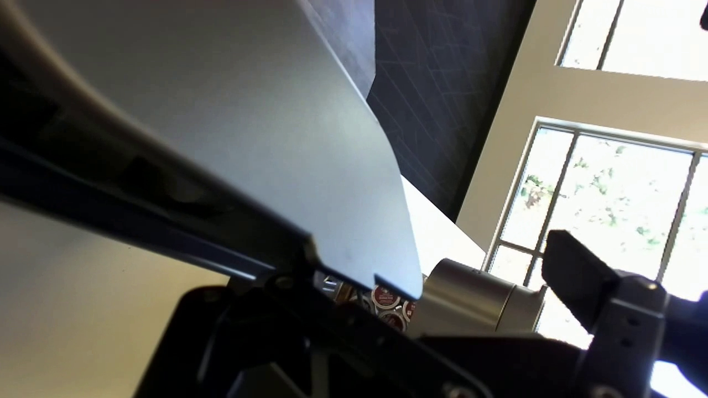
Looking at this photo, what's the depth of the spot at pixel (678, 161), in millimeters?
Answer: 3375
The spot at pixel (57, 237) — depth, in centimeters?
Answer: 31.7
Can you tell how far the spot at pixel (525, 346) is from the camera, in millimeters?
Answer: 92
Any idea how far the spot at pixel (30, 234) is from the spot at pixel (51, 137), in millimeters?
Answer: 123
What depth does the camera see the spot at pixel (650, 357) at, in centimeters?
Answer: 8.0
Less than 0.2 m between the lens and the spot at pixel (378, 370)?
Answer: yes
